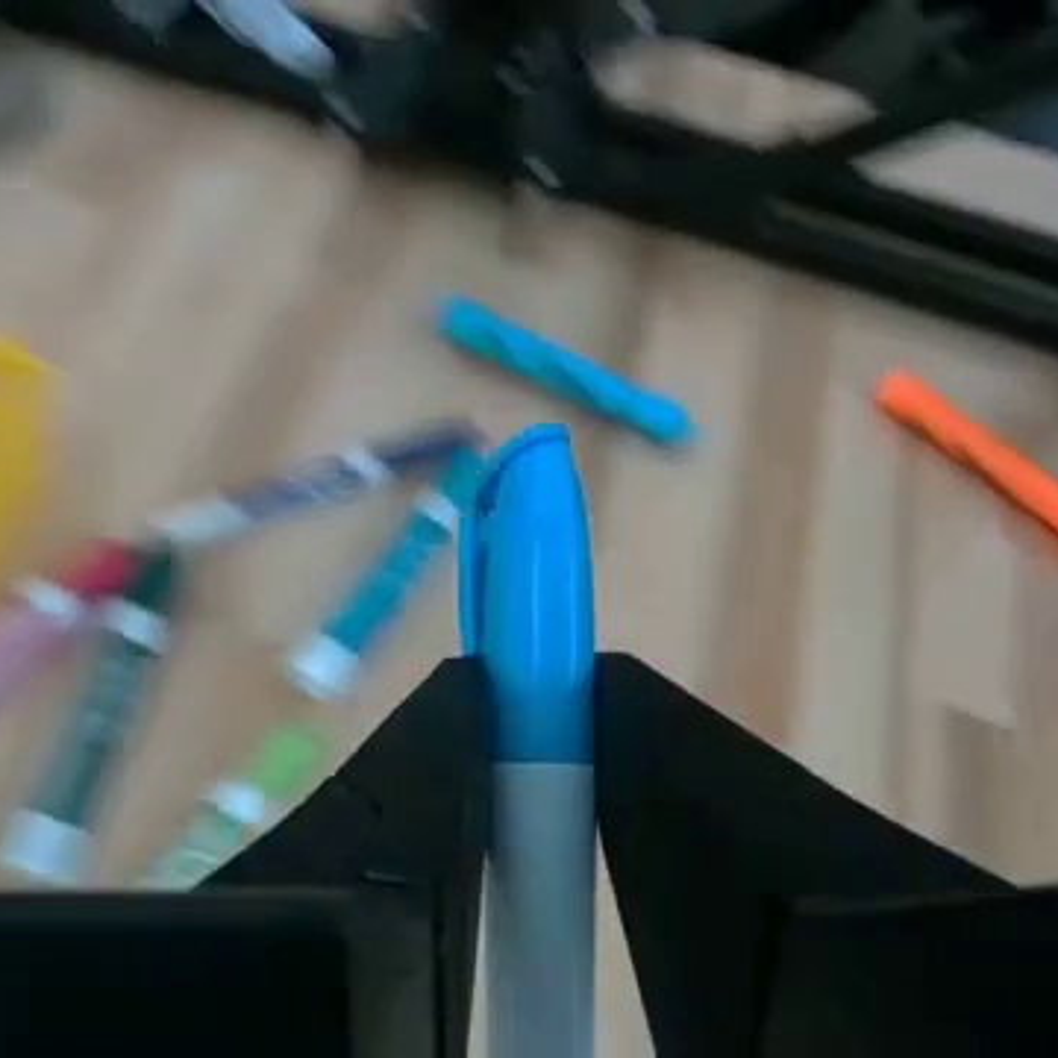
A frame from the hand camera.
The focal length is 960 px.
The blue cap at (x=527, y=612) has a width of 1.4 centimetres.
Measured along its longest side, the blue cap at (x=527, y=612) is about 3.6 centimetres.
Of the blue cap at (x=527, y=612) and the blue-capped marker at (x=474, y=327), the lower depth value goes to the blue cap.
